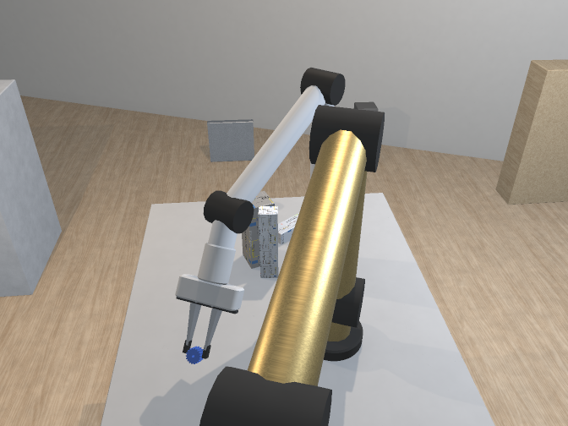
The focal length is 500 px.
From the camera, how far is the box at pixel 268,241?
The depth is 1.30 m.

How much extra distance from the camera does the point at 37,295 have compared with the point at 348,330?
Just about 1.48 m.

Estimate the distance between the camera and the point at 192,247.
The camera is 1.49 m from the point at 192,247.

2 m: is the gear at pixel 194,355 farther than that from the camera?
no

